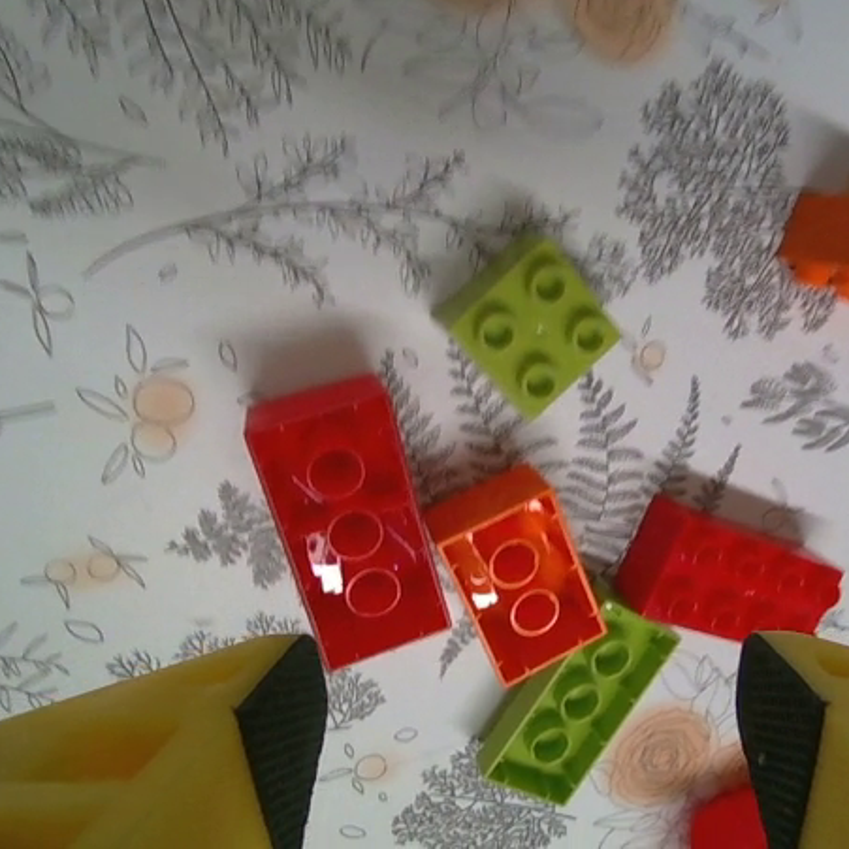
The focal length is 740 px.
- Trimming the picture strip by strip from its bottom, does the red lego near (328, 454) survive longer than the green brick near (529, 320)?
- no
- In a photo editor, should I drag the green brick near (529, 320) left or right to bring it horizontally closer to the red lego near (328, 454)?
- left
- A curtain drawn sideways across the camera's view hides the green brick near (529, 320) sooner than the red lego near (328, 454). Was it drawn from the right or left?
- right
